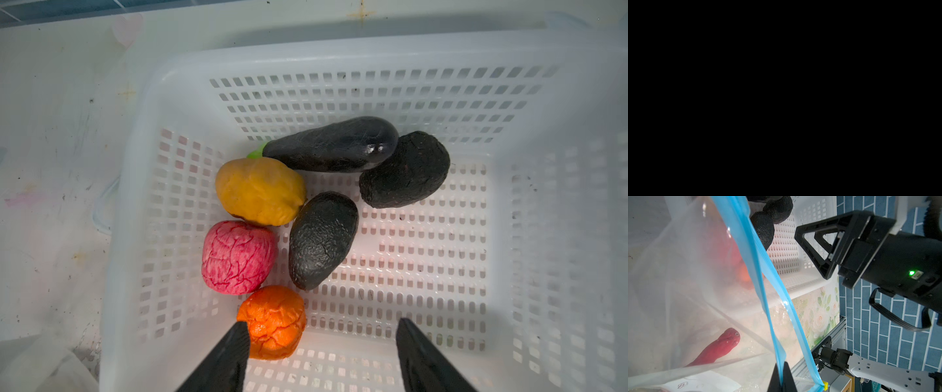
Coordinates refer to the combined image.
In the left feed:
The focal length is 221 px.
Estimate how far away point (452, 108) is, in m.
0.180
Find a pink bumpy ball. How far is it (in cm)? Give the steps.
Location: (237, 256)
Edges: (202, 254), (274, 261)
Size in the image = √((274 − 202)² + (261 − 254)²) = 72 px
Real size ≈ 6.3 cm
Distance from the camera = focal length × real size / size in the image = 221 × 6.3 / 72 = 19.3 cm
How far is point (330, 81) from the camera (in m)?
0.170
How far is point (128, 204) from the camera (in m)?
0.169
